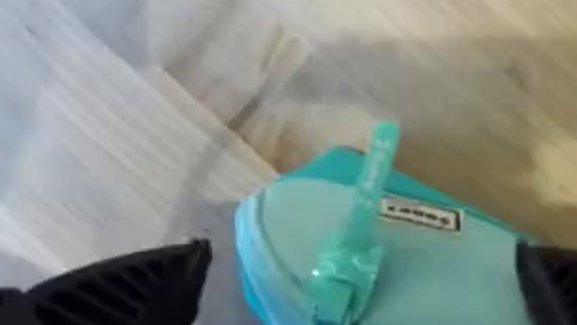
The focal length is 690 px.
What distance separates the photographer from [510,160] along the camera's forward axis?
26.9cm

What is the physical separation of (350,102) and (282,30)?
3.9 cm

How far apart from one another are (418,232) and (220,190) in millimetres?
94

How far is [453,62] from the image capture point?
270mm

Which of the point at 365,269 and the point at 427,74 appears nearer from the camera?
the point at 365,269

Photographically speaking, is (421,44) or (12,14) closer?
(421,44)

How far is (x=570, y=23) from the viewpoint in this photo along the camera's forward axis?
26.1 centimetres

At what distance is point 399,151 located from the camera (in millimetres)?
276

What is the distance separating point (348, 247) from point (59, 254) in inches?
6.19

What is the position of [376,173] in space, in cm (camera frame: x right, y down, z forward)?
(2.7, 0.3, 20.9)

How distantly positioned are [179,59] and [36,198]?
0.280 ft

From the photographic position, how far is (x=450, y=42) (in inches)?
10.61

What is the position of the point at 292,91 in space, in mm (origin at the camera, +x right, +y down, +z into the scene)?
(2, -29, 281)

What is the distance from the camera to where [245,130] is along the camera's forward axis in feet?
0.936

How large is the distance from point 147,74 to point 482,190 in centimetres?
14.4

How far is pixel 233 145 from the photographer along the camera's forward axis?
287mm

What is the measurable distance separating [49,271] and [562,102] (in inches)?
8.86

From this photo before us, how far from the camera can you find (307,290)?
0.652ft

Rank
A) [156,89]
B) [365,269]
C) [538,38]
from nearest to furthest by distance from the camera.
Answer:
[365,269] < [538,38] < [156,89]

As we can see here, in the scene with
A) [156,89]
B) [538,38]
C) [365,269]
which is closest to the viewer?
[365,269]

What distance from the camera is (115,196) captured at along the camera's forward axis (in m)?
0.296

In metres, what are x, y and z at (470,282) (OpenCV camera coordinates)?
(0.058, 0.038, 0.212)

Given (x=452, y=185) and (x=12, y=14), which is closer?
(x=452, y=185)
